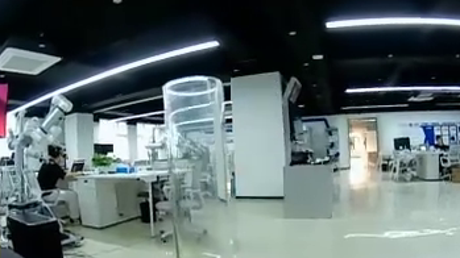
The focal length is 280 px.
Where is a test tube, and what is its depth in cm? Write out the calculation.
Location: (194, 99)
Edges: (175, 243), (235, 238)
Apparent size = sqrt((235 - 175)^2 + (243 - 238)^2) = 60 px
Actual size ≈ 2.3 cm
Distance from the camera = focal length * actual size / apparent size = 280 * 2.3 / 60 = 10.7 cm
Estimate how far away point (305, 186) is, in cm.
359.1
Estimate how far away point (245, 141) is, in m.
5.045
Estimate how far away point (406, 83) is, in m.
4.543
